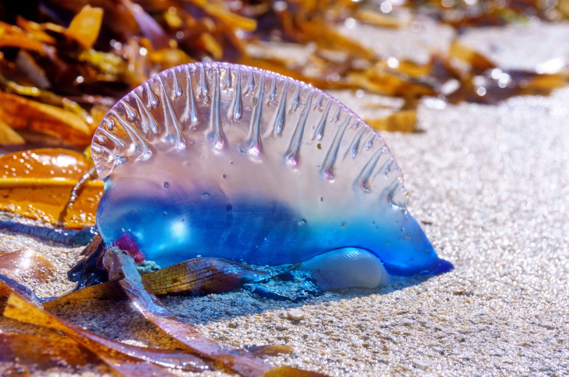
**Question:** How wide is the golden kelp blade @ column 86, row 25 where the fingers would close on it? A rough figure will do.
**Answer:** The golden kelp blade @ column 86, row 25: about 2 cm.

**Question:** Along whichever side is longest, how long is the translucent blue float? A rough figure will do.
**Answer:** 16 cm end to end.

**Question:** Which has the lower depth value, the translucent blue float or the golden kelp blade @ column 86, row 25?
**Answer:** I'd say the translucent blue float.

